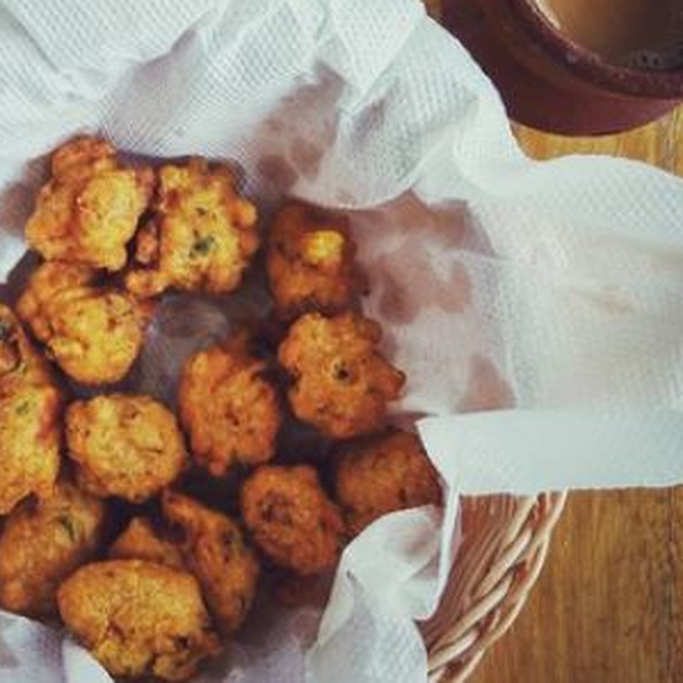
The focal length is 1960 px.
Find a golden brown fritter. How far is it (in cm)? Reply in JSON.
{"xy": [215, 558], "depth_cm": 49.8}
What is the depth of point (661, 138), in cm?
53.5
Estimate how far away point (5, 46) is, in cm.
48.3
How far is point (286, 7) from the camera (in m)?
0.47
